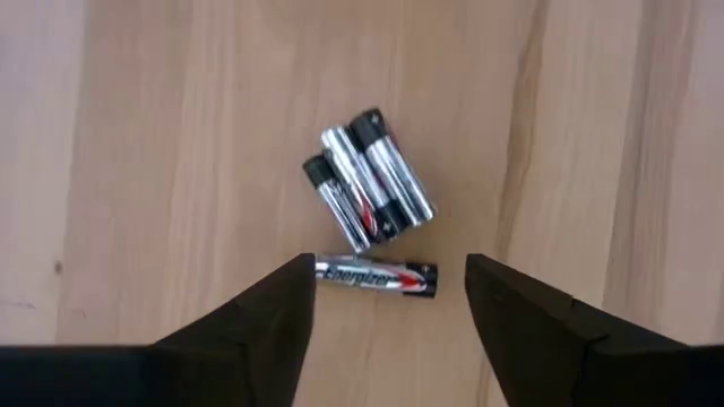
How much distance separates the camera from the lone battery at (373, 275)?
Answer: 146 mm.
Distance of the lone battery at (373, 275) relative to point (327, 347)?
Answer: 40 mm.
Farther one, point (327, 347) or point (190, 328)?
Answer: Point (327, 347).
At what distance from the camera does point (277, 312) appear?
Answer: 71 mm.
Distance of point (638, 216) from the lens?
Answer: 151 mm.
